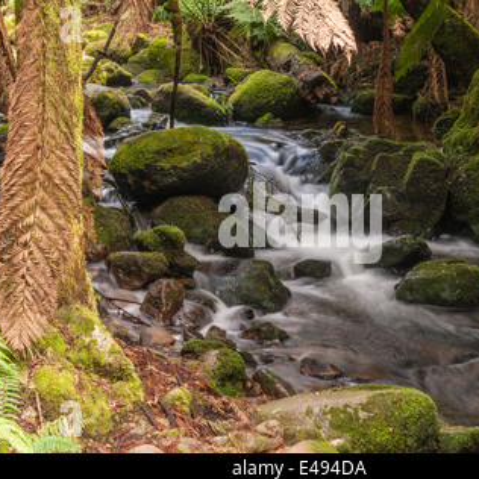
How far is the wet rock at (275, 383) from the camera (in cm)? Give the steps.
Edge pixels: (254, 371), (290, 395)
Physical size ≈ 33.1 cm
Size in pixels = √((290 − 254)² + (395 − 371)²) = 43 px
Focal length ≈ 500 px
Distance = focal length × physical size ÷ size in pixels = 500 × 33.1 ÷ 43 = 384.9 cm
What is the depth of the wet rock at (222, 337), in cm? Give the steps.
Edge pixels: (204, 335), (237, 346)
Physical size ≈ 32.3 cm
Size in pixels = √((237 − 204)² + (346 − 335)²) = 35 px
Distance = focal length × physical size ÷ size in pixels = 500 × 32.3 ÷ 35 = 461.4 cm
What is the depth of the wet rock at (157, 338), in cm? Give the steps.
Edge pixels: (139, 337), (174, 337)
Physical size ≈ 29.7 cm
Size in pixels = 174 − 139 = 35 px
Distance = focal length × physical size ÷ size in pixels = 500 × 29.7 ÷ 35 = 424.3 cm
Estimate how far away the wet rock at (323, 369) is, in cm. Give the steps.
Edge pixels: (299, 364), (342, 373)
Physical size ≈ 40.1 cm
Size in pixels = √((342 − 299)² + (373 − 364)²) = 44 px
Distance = focal length × physical size ÷ size in pixels = 500 × 40.1 ÷ 44 = 455.7 cm
